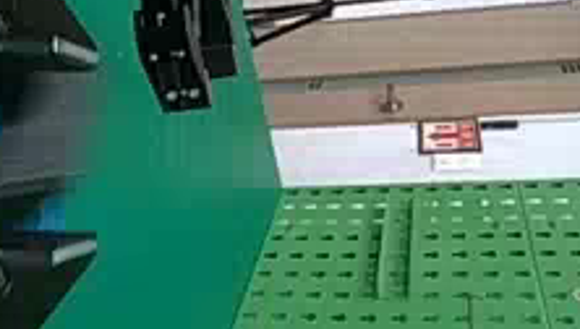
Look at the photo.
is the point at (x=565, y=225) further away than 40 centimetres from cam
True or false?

True

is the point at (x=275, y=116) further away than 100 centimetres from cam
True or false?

True

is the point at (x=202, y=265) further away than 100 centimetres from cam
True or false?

False

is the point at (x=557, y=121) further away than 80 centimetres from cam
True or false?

True

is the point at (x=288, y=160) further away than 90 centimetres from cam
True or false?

True

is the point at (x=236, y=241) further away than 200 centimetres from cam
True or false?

False

